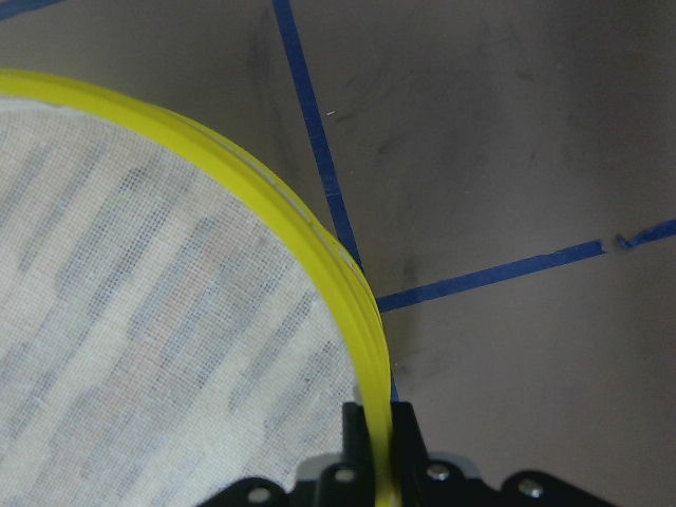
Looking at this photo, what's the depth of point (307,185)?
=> Point (307,185) sits about 30.6cm away.
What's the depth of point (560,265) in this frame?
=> The depth is 31.1cm.
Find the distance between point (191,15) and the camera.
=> It's about 29.3cm away.
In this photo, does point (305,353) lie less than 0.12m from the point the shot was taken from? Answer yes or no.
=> no
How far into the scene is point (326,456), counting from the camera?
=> The camera is 16.8cm from point (326,456).
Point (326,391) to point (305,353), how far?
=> approx 1.5cm
